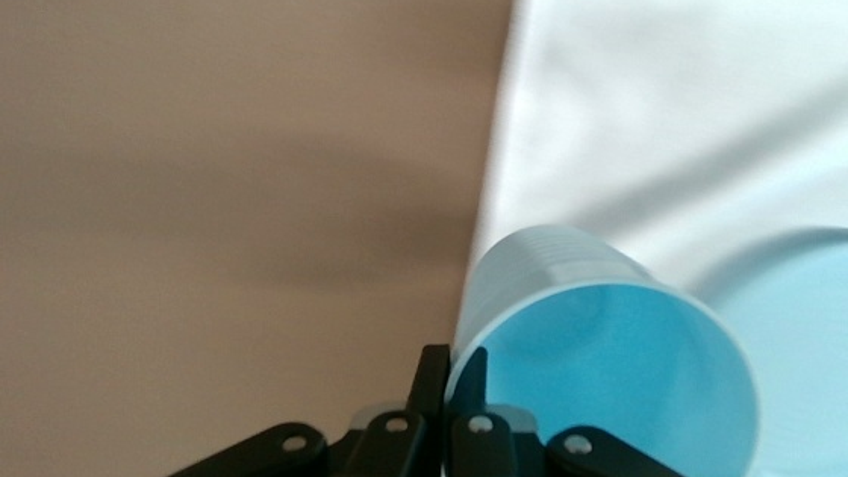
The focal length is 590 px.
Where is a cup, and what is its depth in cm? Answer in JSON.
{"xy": [594, 344], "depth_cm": 21.0}
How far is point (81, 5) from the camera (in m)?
0.237
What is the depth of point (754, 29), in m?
0.266
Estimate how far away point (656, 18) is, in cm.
26.0
